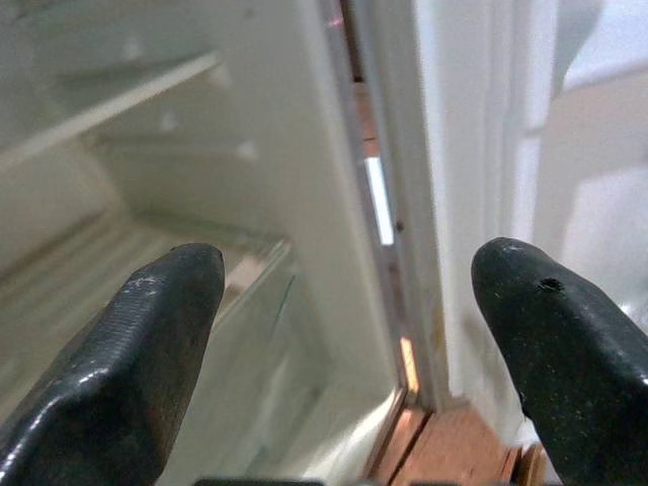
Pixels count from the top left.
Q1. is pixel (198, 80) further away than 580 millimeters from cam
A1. No.

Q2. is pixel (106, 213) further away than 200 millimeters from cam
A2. Yes.

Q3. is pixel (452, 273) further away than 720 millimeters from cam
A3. No.

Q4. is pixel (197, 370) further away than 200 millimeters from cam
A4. No.

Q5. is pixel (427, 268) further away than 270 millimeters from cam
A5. Yes.

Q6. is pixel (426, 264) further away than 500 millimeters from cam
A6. No.

